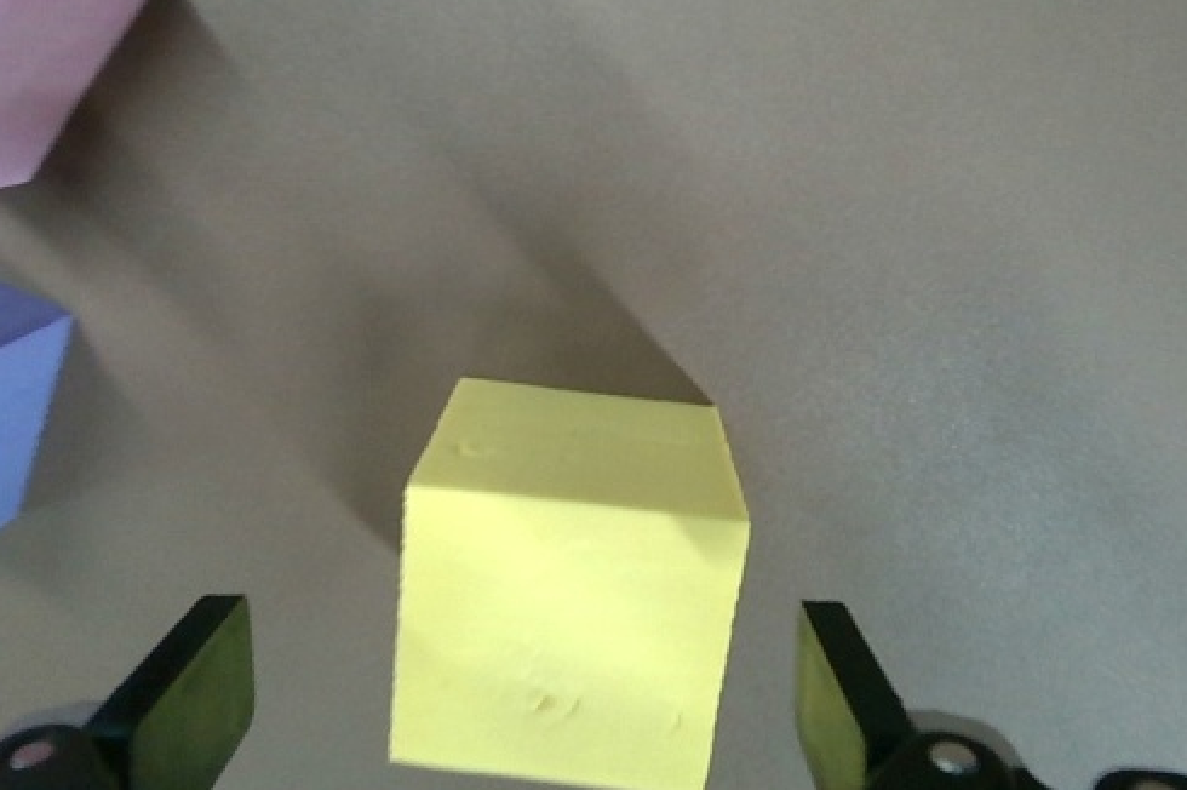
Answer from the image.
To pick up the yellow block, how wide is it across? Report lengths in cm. 6.2 centimetres
